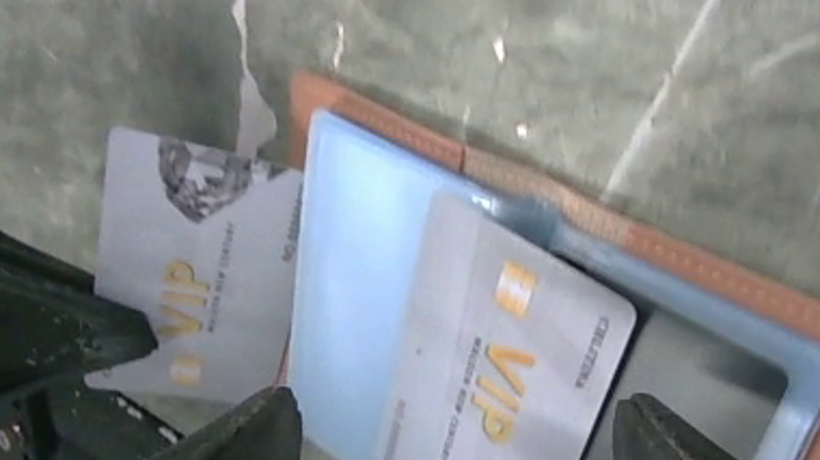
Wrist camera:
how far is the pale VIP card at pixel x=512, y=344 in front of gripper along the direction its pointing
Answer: 3.0 cm in the pointing direction.
